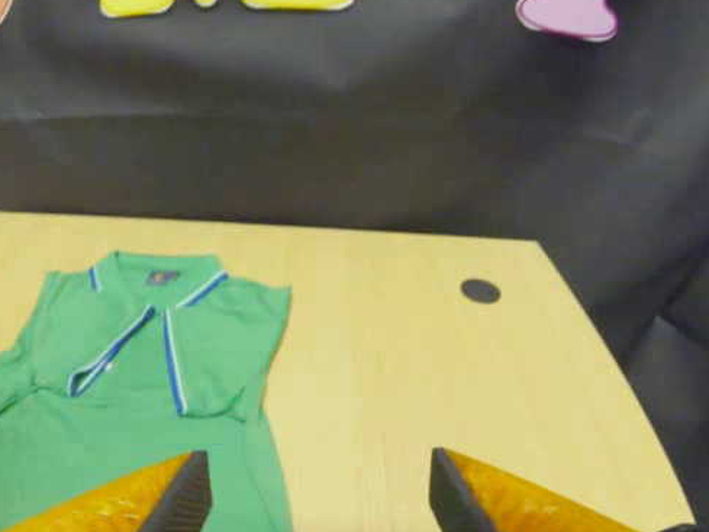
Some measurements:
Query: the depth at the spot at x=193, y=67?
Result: 54.3 centimeters
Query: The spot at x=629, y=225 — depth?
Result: 70.6 centimeters
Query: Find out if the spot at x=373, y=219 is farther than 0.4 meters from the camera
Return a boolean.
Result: true
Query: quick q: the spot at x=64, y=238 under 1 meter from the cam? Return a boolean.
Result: true
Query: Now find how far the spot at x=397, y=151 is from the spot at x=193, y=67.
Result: 31.4 centimeters
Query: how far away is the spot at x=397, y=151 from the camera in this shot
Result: 63.7 centimeters
